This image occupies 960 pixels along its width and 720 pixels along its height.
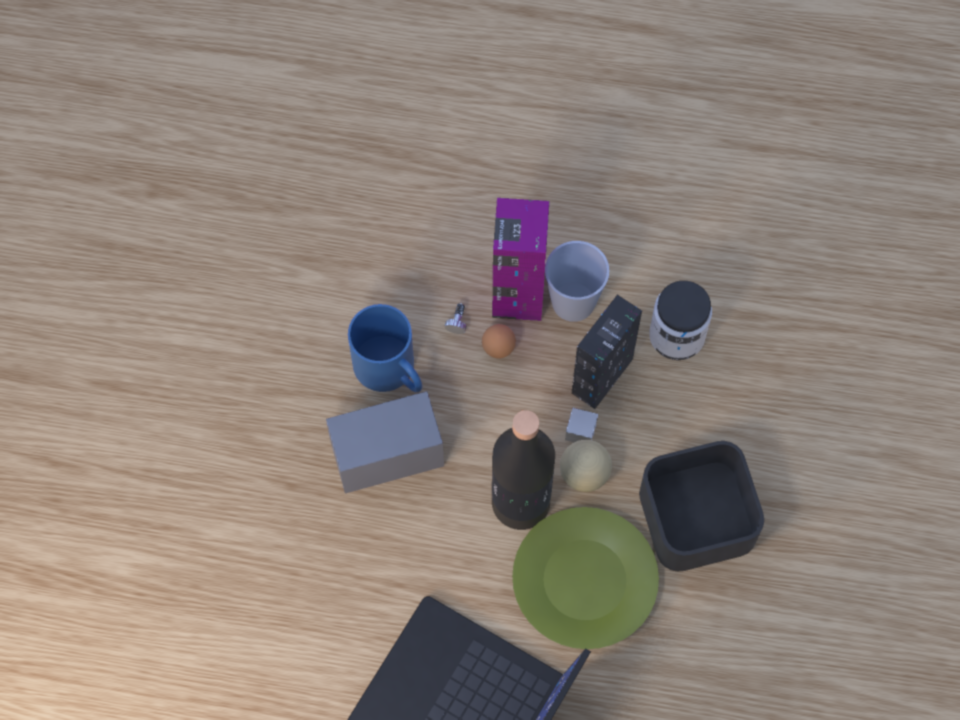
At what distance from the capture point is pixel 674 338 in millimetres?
2556

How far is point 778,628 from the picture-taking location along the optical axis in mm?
2496

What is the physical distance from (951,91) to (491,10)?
0.656 m

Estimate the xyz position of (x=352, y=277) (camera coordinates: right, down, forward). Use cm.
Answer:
(-17.2, -11.1, 267.3)

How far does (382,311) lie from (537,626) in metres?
0.449

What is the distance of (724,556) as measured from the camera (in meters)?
2.506

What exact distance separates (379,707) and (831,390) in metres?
0.722

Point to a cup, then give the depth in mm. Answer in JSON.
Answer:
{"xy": [576, 279], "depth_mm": 2658}

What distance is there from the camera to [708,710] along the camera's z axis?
8.063 ft

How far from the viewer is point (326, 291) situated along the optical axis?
2666mm

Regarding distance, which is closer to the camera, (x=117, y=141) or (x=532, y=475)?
(x=532, y=475)

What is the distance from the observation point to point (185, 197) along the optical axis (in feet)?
8.915

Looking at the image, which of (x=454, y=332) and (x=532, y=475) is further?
(x=454, y=332)

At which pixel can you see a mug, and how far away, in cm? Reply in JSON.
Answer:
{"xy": [383, 349], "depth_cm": 263.0}

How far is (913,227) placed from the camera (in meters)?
2.700

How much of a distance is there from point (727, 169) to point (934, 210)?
0.940 ft

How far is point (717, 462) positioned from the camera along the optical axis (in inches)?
101.30

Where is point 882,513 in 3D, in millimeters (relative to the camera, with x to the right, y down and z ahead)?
(517, 197, 2551)

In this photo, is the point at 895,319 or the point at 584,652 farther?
the point at 895,319
